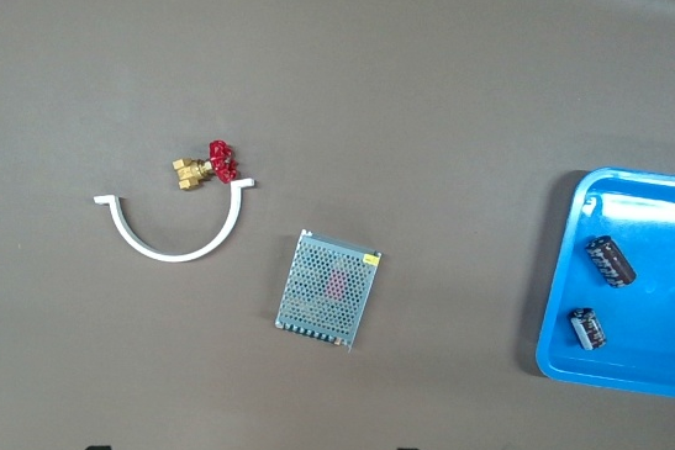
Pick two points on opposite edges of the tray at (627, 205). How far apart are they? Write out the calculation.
Physical size ~ 26.2 cm
Edges: (603, 385), (633, 172)
Apparent size = sqrt((633 - 603)**2 + (385 - 172)**2) = 215 px
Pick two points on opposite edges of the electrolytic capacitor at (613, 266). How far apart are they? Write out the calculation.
Physical size ~ 6.6 cm
Edges: (595, 239), (626, 285)
Apparent size = sqrt((626 - 595)**2 + (285 - 239)**2) = 55 px
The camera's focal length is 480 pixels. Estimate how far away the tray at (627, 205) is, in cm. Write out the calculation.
Distance = focal length * physical size / apparent size = 480 * 26.2 / 215 = 58.5 cm
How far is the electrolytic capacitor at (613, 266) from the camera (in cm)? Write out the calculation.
Distance = focal length * physical size / apparent size = 480 * 6.6 / 55 = 57.6 cm
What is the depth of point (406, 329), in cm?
62.4
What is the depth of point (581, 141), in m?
0.58
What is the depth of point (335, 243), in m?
0.57
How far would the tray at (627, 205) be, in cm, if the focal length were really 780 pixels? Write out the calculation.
Distance = focal length * physical size / apparent size = 780 * 26.2 / 215 = 95.1 cm
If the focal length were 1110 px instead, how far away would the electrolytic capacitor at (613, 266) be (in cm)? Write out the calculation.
Distance = focal length * physical size / apparent size = 1110 * 6.6 / 55 = 133.2 cm
